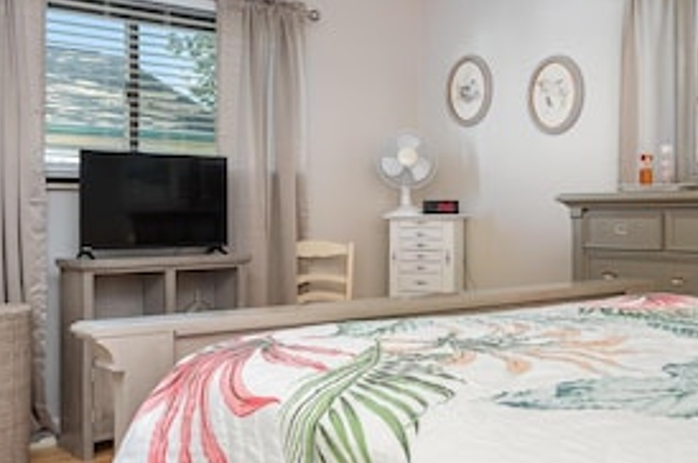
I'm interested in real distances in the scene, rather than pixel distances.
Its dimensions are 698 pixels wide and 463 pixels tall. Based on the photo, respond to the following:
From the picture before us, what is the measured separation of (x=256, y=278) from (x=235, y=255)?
19 centimetres

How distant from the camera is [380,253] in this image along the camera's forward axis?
5.09 metres

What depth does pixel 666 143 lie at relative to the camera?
3848 mm

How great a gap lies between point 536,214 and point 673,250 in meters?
1.12

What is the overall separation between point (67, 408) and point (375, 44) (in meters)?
2.84

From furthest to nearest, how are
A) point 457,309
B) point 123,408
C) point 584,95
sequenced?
1. point 584,95
2. point 457,309
3. point 123,408

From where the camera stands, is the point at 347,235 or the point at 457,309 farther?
the point at 347,235

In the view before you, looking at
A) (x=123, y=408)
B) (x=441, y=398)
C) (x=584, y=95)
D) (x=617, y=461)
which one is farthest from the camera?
(x=584, y=95)

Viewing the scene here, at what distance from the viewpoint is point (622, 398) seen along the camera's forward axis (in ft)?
3.48

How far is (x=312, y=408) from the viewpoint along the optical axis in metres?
1.10

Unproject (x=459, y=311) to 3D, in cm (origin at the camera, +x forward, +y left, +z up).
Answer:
(228, -31, -22)

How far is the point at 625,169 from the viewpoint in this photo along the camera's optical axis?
159 inches

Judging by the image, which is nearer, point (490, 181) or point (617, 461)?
point (617, 461)

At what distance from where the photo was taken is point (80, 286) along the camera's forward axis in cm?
350

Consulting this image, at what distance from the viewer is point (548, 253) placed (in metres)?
4.48

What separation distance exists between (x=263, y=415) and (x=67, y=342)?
269 cm

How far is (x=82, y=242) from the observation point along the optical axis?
12.0 feet

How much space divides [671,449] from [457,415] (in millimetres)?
247

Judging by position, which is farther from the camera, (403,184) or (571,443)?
(403,184)

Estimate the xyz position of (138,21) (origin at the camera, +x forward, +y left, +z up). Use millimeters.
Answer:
(4006, 1075, 1077)

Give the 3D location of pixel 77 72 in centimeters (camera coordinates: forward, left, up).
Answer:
(383, 132, 78)

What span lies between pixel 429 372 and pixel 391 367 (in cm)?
7

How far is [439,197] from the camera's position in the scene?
513cm
